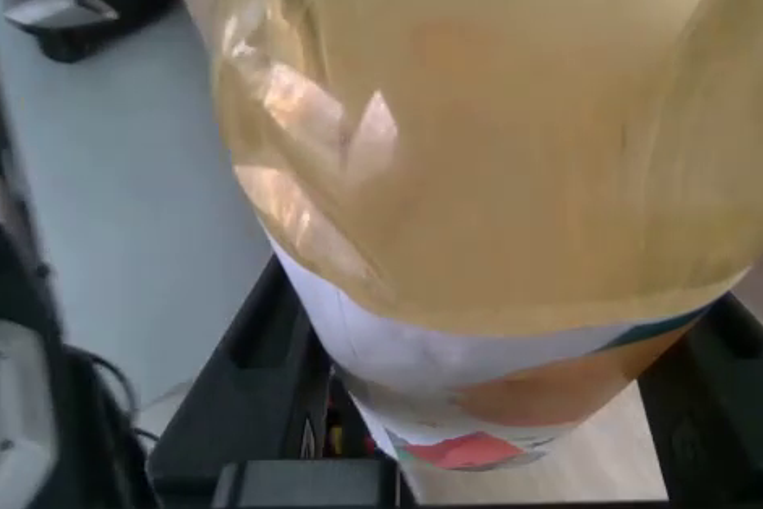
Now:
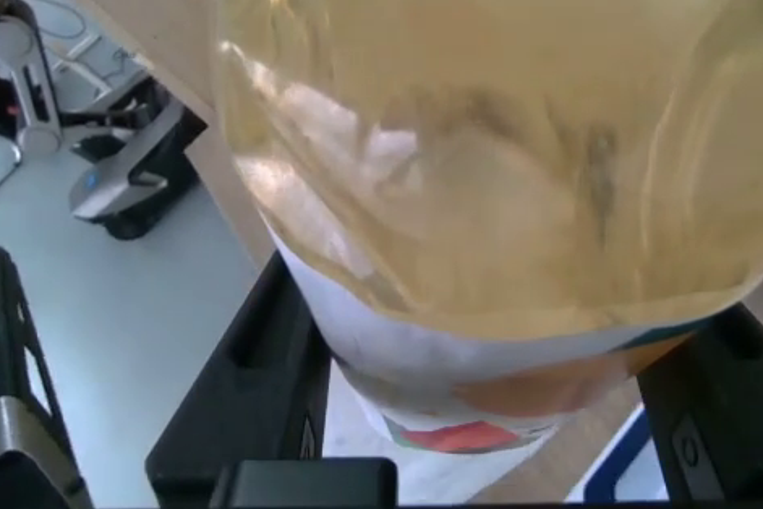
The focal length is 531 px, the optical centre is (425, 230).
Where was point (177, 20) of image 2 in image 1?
out of view
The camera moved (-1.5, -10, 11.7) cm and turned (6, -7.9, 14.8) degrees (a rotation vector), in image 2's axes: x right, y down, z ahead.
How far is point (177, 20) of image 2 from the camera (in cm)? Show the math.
Same point in image 1: out of view, so can't triangulate
Depth ≈ 61.6 cm
